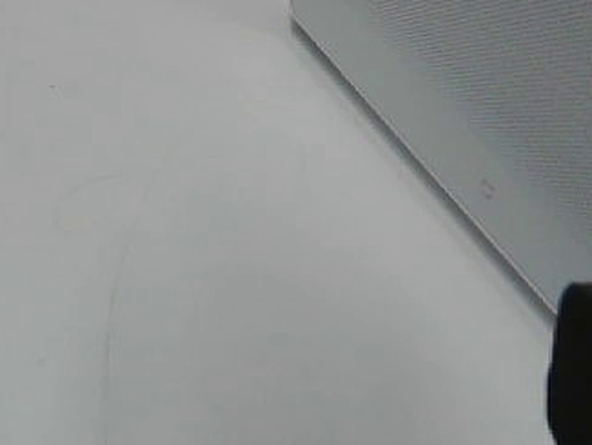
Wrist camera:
Estimate the distance between the camera and the white dotted panel at [572, 15]. Measure in centimeters. Leave out the unit. 35.2
How far off is the spot at pixel [296, 106] from whoever took this picture (centimeters)? Leave out the unit. 51.2
Estimate the real-world distance between the white dotted panel at [572, 15] and the spot at pixel [69, 286]. Measure in centimeters. Leave out the unit. 25.0
